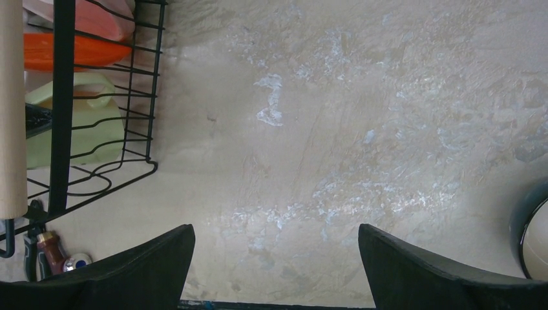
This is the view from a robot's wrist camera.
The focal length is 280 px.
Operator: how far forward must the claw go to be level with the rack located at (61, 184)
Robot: Around 7.9 centimeters to go.
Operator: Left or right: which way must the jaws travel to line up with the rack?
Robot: For the rack, it's left.
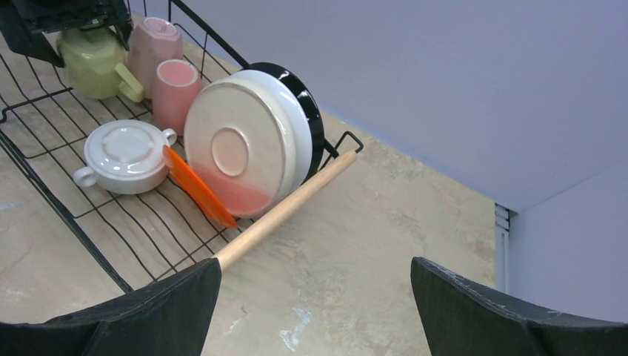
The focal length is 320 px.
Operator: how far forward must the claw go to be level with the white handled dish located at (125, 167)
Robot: Around 25.6 centimeters to go.
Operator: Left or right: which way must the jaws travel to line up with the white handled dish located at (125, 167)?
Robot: For the white handled dish located at (125, 167), it's left.
